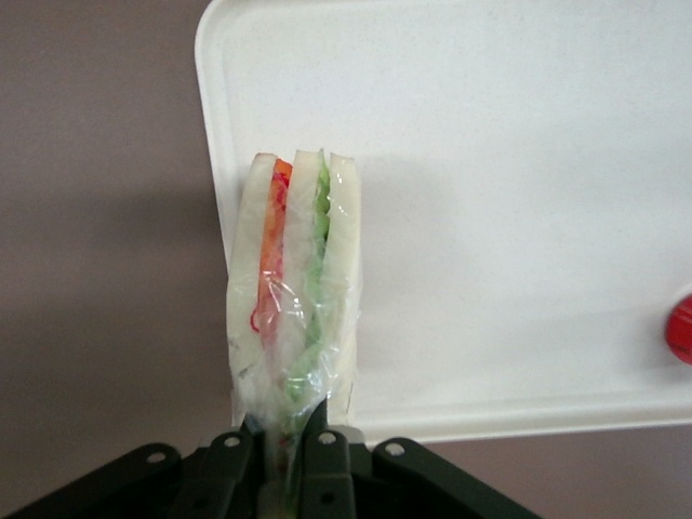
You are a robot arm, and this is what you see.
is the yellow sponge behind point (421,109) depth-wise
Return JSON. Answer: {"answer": null}
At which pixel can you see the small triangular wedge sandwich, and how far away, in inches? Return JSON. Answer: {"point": [294, 293], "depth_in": 5.1}
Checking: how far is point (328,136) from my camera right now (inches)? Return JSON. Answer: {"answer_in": 9.3}
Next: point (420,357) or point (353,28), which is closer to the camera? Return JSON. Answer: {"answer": "point (353,28)"}
